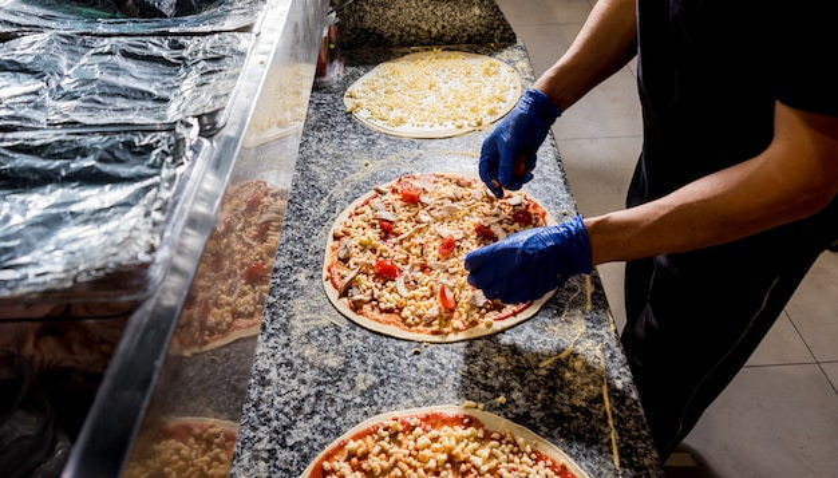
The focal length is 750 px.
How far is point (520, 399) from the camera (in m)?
0.89
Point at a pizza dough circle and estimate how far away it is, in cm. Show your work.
Position in the image: (416, 335)
Endpoints: (325, 249), (550, 297)
Apparent size = sqrt((550 - 325)^2 + (297 - 249)^2) = 230 px
Real size: about 29.8 cm
Depth = focal length * real size / apparent size = 750 * 29.8 / 230 = 97.2 cm
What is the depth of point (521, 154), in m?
1.14
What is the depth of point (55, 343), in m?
0.67
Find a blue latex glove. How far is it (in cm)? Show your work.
Position in the image: (530, 261)
Endpoints: (469, 281), (589, 243)
Apparent size = sqrt((589 - 469)^2 + (281 - 243)^2) = 126 px
Real size: about 15.5 cm
Depth = focal length * real size / apparent size = 750 * 15.5 / 126 = 92.3 cm
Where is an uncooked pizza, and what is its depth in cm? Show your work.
Position in the image: (423, 256)
Endpoints: (324, 283), (552, 221)
Apparent size = sqrt((552 - 324)^2 + (283 - 221)^2) = 236 px
Real size: about 33.4 cm
Depth = focal length * real size / apparent size = 750 * 33.4 / 236 = 106.1 cm
